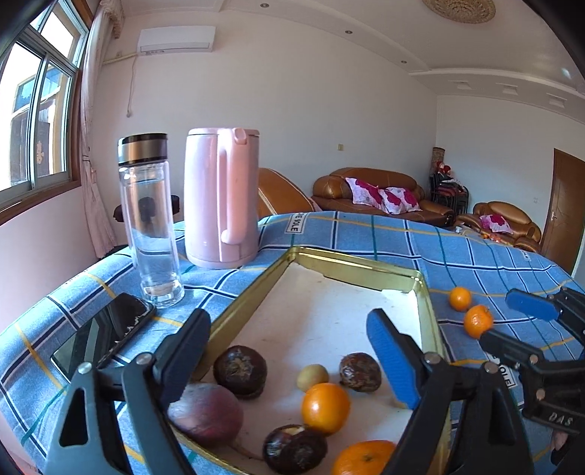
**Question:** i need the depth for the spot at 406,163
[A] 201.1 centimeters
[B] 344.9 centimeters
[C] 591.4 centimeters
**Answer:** B

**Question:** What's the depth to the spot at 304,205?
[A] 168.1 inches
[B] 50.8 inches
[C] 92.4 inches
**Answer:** B

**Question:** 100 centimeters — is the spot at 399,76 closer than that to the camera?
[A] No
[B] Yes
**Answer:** A

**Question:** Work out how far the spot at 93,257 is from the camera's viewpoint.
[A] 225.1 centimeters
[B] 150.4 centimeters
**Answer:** B

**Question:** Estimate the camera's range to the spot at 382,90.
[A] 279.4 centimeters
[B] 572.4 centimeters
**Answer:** A

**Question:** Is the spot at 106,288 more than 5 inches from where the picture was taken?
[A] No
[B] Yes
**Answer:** B

